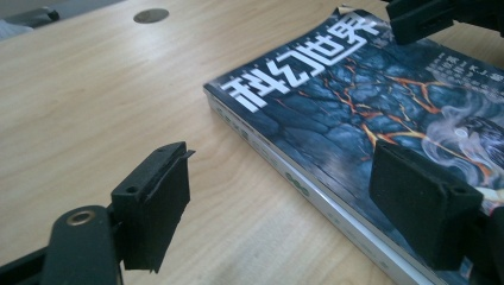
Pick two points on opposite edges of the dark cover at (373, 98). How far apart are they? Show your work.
Actual span ≈ 18.5 cm
Edge pixels: (299, 38), (481, 186)
Span in pixels = √((481 - 299)² + (186 - 38)²) = 235 px
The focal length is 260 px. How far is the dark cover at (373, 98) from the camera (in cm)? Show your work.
Depth = focal length · actual span / span in pixels = 260 · 18.5 / 235 = 20.5 cm
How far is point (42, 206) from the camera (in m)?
0.17
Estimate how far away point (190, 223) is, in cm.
15.9
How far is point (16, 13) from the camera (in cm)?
108.4
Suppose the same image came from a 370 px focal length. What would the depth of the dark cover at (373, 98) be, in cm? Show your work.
Depth = focal length · actual span / span in pixels = 370 · 18.5 / 235 = 29.1 cm
